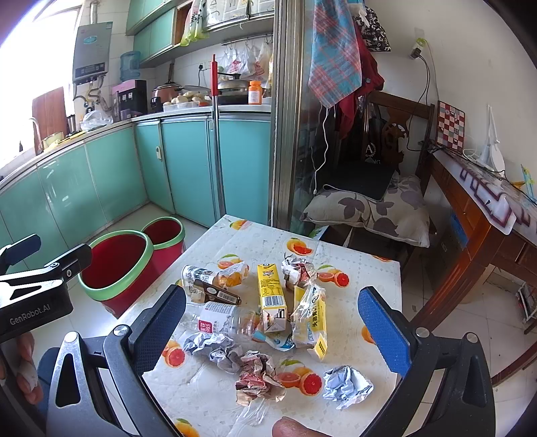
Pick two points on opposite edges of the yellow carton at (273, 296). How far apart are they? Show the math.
Actual size ≈ 3.8 cm
Edge pixels: (260, 298), (284, 296)
Size in pixels = √((284 − 260)² + (298 − 296)²) = 24 px
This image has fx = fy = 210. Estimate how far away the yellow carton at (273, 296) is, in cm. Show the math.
Distance = focal length × actual size / size in pixels = 210 × 3.8 / 24 = 33.2 cm
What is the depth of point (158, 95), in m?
1.15
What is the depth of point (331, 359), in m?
0.29
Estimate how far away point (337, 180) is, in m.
0.84
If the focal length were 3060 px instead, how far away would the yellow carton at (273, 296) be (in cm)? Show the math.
Distance = focal length × actual size / size in pixels = 3060 × 3.8 / 24 = 484.5 cm
